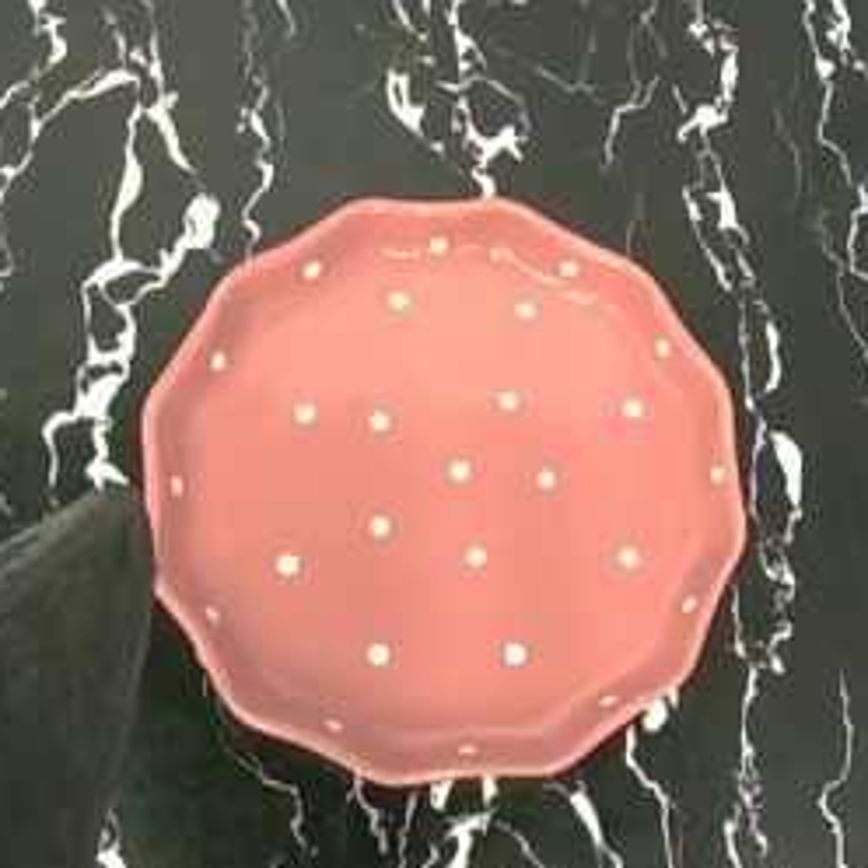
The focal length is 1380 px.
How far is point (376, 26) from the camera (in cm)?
52.4
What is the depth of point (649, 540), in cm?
46.3
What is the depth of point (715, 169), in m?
0.528
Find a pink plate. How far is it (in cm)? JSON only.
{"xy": [446, 505], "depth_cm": 45.7}
